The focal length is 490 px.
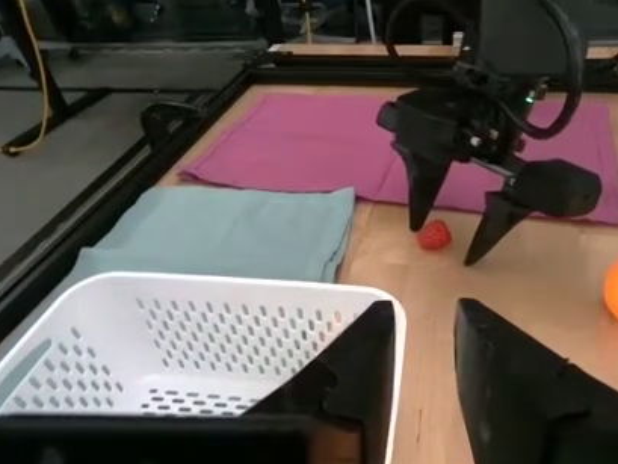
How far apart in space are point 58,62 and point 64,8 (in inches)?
15.31

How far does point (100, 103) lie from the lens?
305.1 centimetres

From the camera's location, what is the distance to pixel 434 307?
357 millimetres

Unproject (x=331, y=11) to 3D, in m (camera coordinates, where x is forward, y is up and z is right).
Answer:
(2.722, 1.219, 0.133)

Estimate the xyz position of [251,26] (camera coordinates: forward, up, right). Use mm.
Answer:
(3491, 1423, -382)

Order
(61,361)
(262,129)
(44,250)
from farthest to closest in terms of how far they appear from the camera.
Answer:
(262,129)
(44,250)
(61,361)

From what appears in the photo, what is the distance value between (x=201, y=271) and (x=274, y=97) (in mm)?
348

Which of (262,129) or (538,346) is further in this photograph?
(262,129)

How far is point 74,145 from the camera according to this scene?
2.641 meters

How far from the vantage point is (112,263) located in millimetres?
446

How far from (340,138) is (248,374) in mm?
334

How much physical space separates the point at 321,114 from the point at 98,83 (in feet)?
9.936

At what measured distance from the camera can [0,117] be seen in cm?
307.2

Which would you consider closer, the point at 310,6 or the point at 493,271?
the point at 493,271

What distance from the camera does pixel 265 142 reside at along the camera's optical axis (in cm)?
59.0

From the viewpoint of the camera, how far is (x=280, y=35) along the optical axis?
91.74 inches

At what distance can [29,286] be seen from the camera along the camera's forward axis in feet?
1.376

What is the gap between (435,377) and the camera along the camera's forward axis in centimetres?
31.0

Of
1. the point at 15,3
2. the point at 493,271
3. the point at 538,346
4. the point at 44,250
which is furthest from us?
the point at 15,3

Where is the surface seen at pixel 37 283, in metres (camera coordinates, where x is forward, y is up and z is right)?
(0.426, -0.042, -0.215)

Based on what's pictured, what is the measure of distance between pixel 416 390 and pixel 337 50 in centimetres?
63.2

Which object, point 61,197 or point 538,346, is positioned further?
point 61,197

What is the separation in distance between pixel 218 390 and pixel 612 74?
597 millimetres
